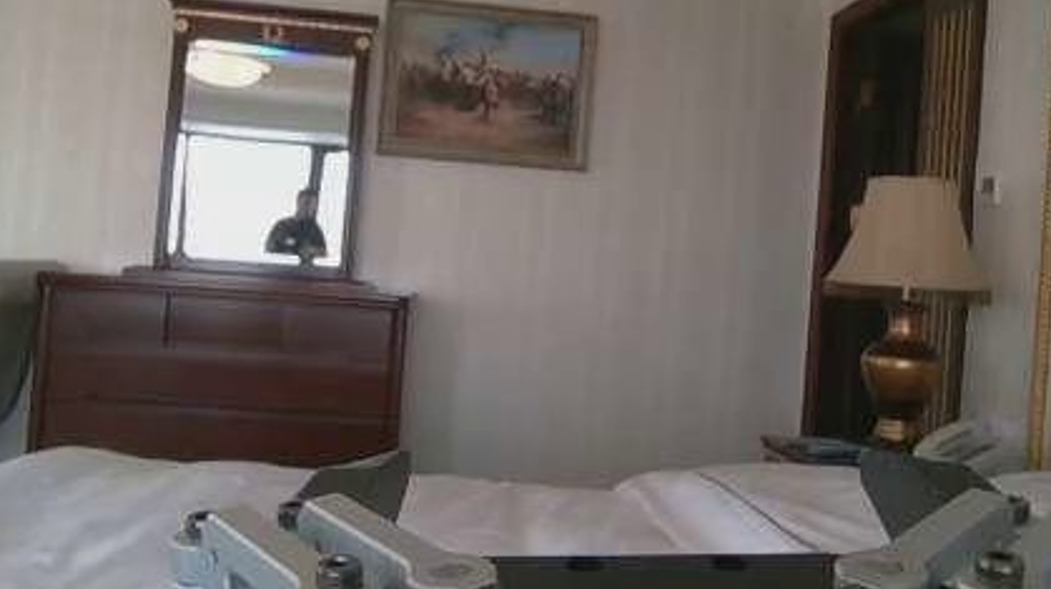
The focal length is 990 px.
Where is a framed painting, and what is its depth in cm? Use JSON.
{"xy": [485, 86], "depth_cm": 374.4}
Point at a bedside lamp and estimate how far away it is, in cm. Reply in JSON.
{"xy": [904, 291], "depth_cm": 257.3}
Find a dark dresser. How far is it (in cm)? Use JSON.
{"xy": [216, 372], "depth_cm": 314.3}
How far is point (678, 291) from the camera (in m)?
3.855
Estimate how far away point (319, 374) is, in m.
3.188
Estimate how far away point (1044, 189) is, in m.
2.434
